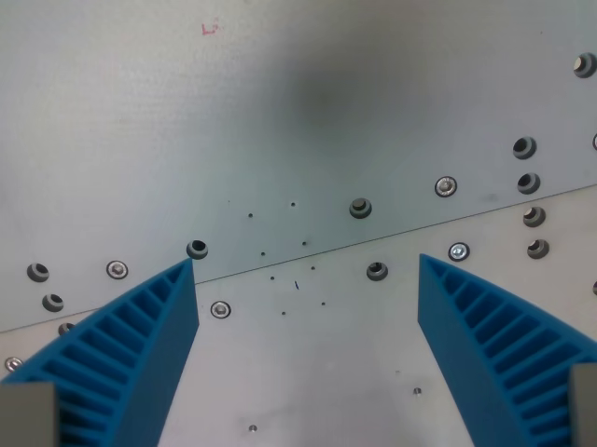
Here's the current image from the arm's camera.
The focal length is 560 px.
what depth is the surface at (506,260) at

49.1 centimetres

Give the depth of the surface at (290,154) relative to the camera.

44.5 centimetres

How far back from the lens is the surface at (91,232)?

46.9 centimetres

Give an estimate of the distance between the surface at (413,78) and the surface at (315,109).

7.6 centimetres

